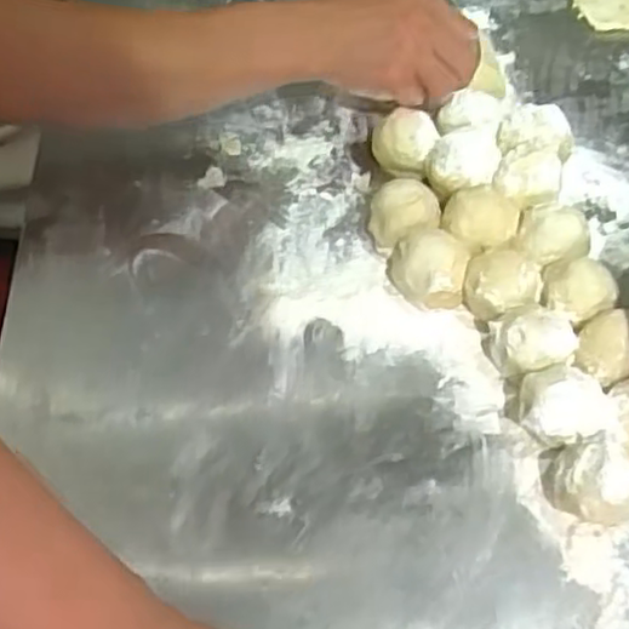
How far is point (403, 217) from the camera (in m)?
0.59
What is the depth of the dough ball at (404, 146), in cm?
66.1
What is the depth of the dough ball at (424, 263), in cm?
59.0
